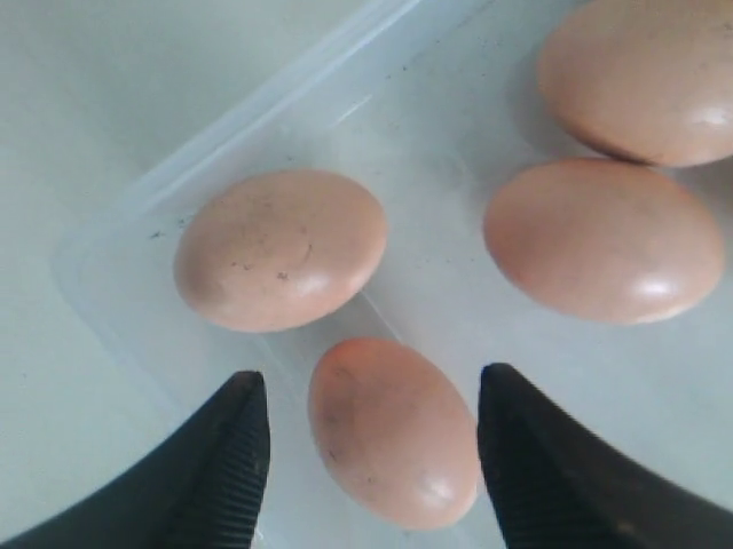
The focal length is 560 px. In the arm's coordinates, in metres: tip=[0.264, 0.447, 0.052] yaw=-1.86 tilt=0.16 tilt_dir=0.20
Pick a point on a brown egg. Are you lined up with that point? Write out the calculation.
Brown egg: at (604, 240)
Where the gripper would land: (377, 359)
Offset right in the image ≈ 0.053 m
Offset up in the image ≈ 0.035 m
Image right, in the arm's axes = (cos(yaw), sin(yaw)) = (cos(-1.86), sin(-1.86)) = (-0.285, -0.958)
Image up, in the arm's axes = (-sin(yaw), cos(yaw)) = (0.958, -0.285)
Move = offset right × image right + offset up × image up = 0.053 × (-0.285, -0.958) + 0.035 × (0.958, -0.285) = (0.018, -0.061) m
Goal = tip + move = (0.264, 0.447) + (0.018, -0.061) = (0.282, 0.386) m
Length of the move = √(0.018² + (-0.061)²) = 0.064 m
Lined up (within 0.02 m)? 0.064 ≥ 0.02, so no
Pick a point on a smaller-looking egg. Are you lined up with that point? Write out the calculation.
Smaller-looking egg: at (286, 245)
Where the gripper would land: (377, 359)
Offset right in the image ≈ -0.023 m
Offset up in the image ≈ 0.031 m
Image right, in the arm's axes = (cos(yaw), sin(yaw)) = (cos(-1.86), sin(-1.86)) = (-0.285, -0.958)
Image up, in the arm's axes = (-sin(yaw), cos(yaw)) = (0.958, -0.285)
Move = offset right × image right + offset up × image up = -0.023 × (-0.285, -0.958) + 0.031 × (0.958, -0.285) = (0.036, 0.013) m
Goal = tip + move = (0.264, 0.447) + (0.036, 0.013) = (0.300, 0.460) m
Length of the move = √(0.036² + 0.013²) = 0.038 m
Lined up (within 0.02 m)? 0.038 ≥ 0.02, so no
